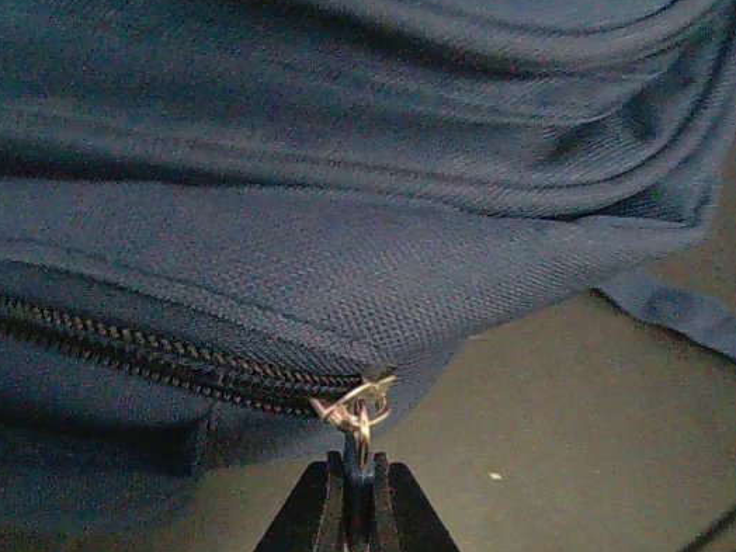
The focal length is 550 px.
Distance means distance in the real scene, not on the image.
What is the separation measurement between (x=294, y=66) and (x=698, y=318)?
0.229 metres

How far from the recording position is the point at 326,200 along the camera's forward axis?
0.364 feet

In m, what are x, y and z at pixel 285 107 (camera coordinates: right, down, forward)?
(-0.016, -0.033, 0.110)

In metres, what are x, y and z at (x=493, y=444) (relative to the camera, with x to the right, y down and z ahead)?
(0.048, 0.065, 0.210)

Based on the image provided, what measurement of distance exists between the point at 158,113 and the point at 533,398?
0.578 ft

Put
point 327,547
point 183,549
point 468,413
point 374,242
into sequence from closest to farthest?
1. point 327,547
2. point 374,242
3. point 183,549
4. point 468,413

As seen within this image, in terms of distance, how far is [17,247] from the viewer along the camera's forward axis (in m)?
0.095

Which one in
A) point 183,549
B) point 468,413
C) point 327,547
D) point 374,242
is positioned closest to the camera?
point 327,547

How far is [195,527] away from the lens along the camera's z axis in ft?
0.564

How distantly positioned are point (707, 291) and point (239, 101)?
246 mm

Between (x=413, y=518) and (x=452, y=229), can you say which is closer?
(x=413, y=518)

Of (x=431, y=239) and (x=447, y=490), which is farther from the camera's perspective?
(x=447, y=490)

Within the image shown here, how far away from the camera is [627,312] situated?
246 millimetres

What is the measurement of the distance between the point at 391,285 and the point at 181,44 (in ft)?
0.193

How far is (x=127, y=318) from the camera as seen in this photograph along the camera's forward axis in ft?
0.342

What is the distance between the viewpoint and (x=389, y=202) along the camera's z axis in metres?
0.114

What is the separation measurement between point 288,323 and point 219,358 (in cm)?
1.7

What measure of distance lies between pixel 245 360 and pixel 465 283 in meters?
0.046

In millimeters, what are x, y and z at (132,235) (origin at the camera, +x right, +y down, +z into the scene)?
(-43, -7, 99)

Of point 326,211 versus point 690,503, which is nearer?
point 326,211

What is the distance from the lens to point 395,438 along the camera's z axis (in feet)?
0.654

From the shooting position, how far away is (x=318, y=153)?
113 millimetres

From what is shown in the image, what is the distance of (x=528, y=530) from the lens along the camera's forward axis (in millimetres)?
204
